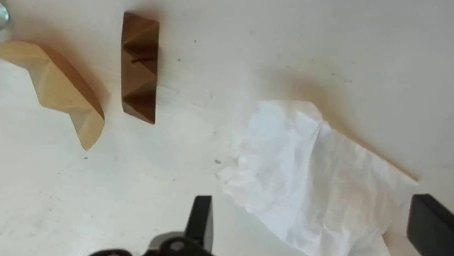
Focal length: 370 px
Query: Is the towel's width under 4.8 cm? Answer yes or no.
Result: no
